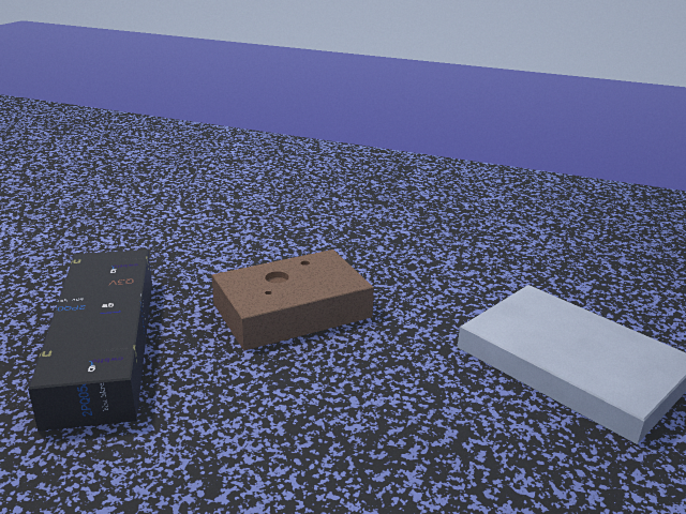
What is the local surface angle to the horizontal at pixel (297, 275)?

approx. 0 deg

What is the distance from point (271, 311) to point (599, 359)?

approx. 18.0 cm

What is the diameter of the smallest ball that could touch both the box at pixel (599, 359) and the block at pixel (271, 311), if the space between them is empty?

approx. 5.7 cm

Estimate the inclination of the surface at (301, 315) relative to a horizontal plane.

approx. 90 deg

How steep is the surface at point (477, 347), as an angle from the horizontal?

approx. 90 deg

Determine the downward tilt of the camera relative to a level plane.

approx. 28 deg

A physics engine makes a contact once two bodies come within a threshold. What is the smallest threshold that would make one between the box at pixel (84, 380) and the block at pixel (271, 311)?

approx. 3.9 cm

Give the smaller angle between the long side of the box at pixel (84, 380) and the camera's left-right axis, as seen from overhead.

approx. 79 deg

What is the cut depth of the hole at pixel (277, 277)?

approx. 0.4 cm

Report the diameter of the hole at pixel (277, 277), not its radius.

approx. 1.5 cm

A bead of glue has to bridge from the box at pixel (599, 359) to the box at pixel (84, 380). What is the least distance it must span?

approx. 17.7 cm

